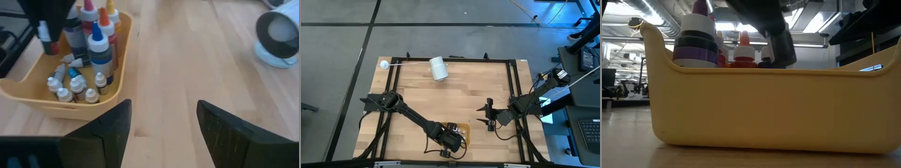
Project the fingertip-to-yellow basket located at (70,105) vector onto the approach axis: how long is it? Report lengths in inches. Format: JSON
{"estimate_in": 2.0}

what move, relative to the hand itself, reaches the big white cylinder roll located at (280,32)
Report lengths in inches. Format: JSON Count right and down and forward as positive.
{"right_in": 10.5, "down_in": -1.8, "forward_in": 9.6}

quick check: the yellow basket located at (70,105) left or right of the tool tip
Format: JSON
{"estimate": "left"}

